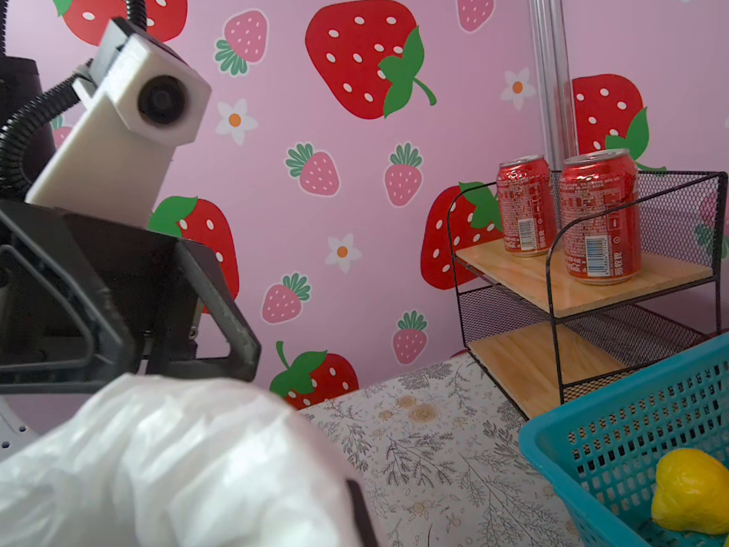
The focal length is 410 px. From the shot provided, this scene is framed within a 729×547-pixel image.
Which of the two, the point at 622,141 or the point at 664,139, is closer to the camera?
the point at 664,139

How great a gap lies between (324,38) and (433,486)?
0.603m

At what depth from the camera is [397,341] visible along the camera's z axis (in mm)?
751

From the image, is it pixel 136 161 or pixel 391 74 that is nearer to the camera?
pixel 136 161

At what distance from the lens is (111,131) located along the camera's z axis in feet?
0.540

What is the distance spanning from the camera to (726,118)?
49.6 cm

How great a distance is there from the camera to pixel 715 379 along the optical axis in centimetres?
39.8

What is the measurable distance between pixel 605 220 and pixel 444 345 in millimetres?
419

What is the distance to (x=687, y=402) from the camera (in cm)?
39.0

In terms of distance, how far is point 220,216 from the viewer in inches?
25.47

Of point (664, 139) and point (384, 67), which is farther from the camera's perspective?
point (384, 67)

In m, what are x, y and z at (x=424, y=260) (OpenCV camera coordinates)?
(0.103, -0.021, 0.734)

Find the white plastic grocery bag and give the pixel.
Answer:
(139, 519)

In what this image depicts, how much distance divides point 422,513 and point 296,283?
38.3cm

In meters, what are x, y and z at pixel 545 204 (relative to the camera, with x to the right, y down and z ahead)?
(0.225, -0.081, 0.531)

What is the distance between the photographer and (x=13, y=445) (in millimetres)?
353

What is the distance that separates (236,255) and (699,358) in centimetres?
58.9

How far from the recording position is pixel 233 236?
65.7 cm
